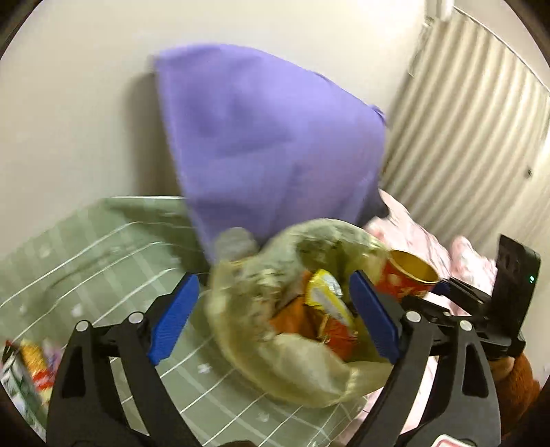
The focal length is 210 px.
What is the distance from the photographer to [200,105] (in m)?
0.188

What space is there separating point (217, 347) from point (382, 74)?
1162 mm

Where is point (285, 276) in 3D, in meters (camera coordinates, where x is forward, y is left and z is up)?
(0.205, -0.013, -0.055)

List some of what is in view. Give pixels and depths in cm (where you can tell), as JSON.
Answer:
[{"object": "cup", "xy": [405, 278]}, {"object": "yellowish trash bag", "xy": [302, 371], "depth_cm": 14.0}, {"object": "green checked sheet", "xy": [103, 261], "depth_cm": 19.1}]

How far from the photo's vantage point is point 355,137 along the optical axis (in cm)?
44.2

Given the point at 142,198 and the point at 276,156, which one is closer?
the point at 142,198

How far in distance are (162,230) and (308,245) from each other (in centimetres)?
18.4

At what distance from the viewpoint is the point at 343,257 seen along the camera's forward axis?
285mm

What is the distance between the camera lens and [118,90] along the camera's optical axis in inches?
5.61

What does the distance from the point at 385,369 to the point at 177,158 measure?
28.9 cm

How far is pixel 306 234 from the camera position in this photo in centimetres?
24.6

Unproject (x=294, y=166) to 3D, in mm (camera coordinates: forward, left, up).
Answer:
(268, -29, 70)

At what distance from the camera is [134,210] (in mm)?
207

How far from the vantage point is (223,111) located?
20.5 cm

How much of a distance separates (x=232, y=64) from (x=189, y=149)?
110mm

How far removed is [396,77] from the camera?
98.0 cm

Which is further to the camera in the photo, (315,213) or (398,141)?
(398,141)

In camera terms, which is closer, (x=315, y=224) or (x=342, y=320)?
(x=342, y=320)
